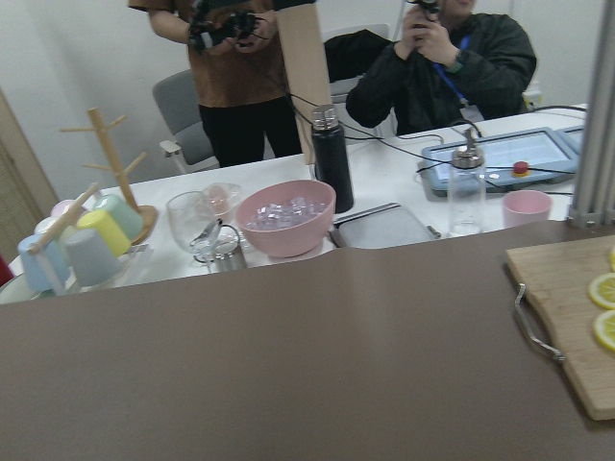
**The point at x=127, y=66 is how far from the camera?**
around 241.5cm

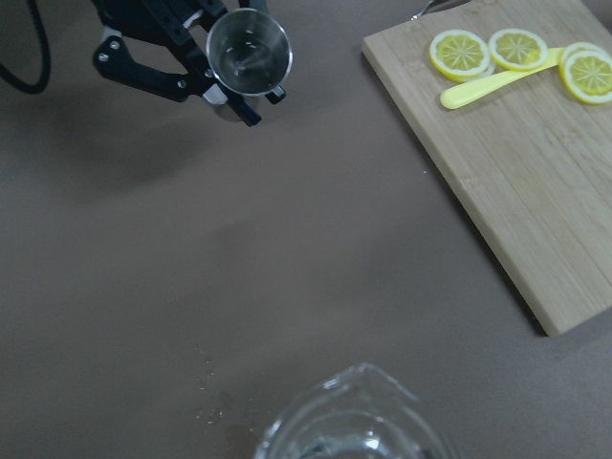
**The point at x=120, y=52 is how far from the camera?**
around 27.2cm

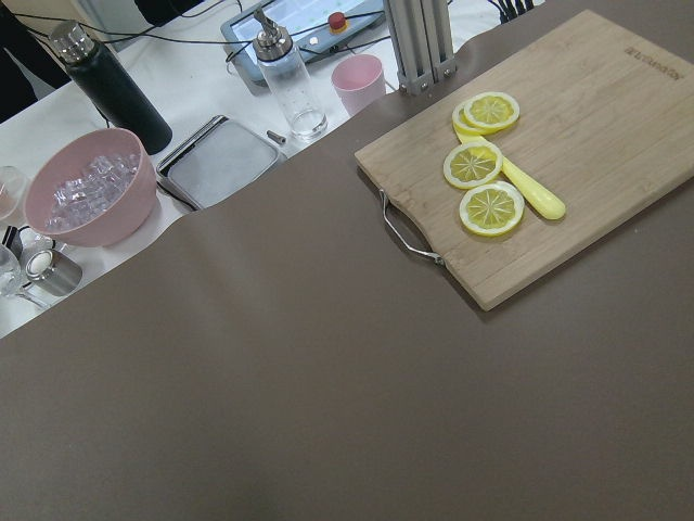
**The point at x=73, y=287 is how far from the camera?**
around 74.9cm

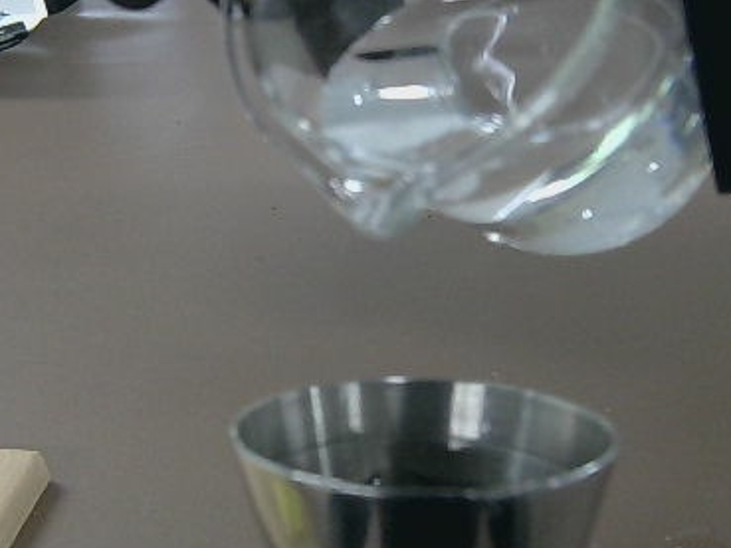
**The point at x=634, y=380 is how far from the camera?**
around 39.3cm

